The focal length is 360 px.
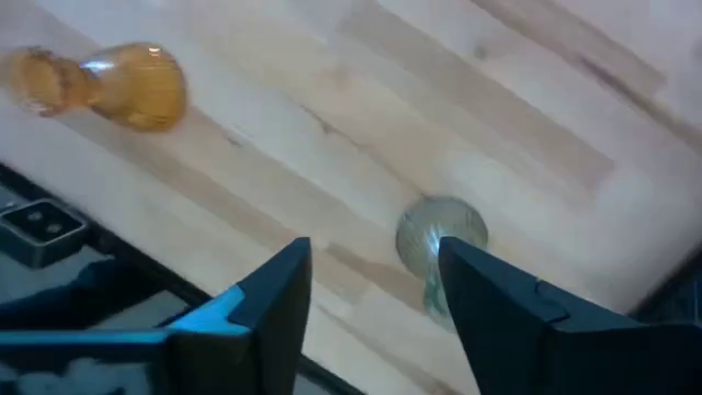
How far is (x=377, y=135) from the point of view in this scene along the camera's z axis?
10.48 inches

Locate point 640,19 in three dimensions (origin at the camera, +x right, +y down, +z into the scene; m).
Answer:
(0.183, -0.110, 0.221)

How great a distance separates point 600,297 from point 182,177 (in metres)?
0.35

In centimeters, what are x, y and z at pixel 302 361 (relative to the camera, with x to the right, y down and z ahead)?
(-4.3, 15.4, 32.7)

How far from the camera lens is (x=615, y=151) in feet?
0.79

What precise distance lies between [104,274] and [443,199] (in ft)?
1.05

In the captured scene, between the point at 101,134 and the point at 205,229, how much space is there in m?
0.12

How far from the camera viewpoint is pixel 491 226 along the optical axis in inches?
10.58

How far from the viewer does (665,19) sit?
219mm

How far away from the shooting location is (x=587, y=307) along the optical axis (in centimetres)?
6.4

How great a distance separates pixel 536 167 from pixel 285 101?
190mm

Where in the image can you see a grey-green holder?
[441,235]

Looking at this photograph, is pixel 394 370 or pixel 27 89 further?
pixel 394 370

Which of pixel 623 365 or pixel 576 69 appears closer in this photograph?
pixel 623 365

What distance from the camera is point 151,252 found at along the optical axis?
1.069 feet

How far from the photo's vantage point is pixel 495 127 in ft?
0.82

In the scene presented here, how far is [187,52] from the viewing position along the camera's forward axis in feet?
0.90

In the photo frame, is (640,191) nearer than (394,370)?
Yes
